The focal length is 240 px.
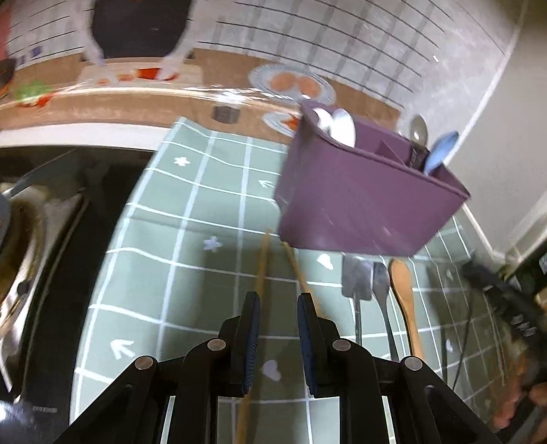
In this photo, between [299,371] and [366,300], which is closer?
[299,371]

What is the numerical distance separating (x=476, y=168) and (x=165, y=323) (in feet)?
1.54

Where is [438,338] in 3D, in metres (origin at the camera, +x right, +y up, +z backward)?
(0.173, -0.119, -0.184)

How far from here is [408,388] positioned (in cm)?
4.7

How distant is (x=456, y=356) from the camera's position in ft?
0.56

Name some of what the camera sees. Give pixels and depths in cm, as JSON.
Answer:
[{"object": "chopsticks", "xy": [262, 268], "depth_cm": 18.9}, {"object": "green checked mat", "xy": [182, 253], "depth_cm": 17.5}, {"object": "caddy", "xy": [361, 202], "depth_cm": 17.7}]

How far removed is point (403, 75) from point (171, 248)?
0.36 metres

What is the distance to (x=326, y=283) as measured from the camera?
196 millimetres

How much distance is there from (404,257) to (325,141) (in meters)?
0.18

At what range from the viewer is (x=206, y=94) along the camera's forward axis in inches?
10.92

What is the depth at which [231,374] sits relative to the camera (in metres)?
0.06

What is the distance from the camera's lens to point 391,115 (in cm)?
30.7

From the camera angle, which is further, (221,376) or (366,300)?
(366,300)

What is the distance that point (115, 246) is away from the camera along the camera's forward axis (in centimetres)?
15.5

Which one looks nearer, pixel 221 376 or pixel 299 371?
pixel 221 376

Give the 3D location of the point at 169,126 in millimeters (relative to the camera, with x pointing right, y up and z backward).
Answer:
(-145, 135, -295)

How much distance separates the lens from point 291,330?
16.0 cm

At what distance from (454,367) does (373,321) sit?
123mm
